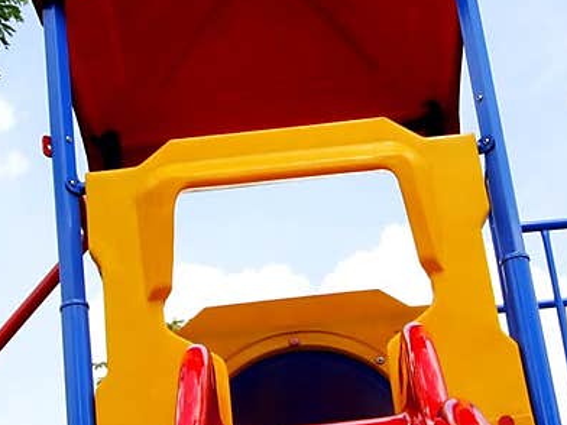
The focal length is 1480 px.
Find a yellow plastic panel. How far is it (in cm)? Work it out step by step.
Position in the image: (284, 159)
Opposite edges: (103, 285), (482, 245)
Apparent size = √((482 - 103)² + (285 - 245)²) = 381 px
True size ≈ 87.3 cm
Distance from the camera = focal length × true size / apparent size = 1480 × 87.3 / 381 = 339.1 cm
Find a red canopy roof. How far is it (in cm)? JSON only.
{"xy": [261, 18], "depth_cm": 436.6}
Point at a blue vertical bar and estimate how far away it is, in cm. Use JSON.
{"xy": [74, 338], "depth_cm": 332.9}
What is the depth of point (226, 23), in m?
4.366
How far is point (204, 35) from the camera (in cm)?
439.7
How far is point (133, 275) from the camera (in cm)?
337.0
